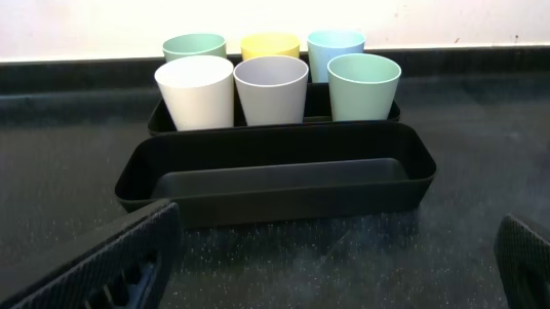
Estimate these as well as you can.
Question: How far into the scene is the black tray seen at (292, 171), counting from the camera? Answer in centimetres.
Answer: 33.1

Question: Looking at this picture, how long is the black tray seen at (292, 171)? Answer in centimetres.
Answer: 25.6

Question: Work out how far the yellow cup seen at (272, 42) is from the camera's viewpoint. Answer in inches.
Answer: 16.7

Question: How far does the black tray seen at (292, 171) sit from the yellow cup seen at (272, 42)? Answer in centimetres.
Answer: 18.1

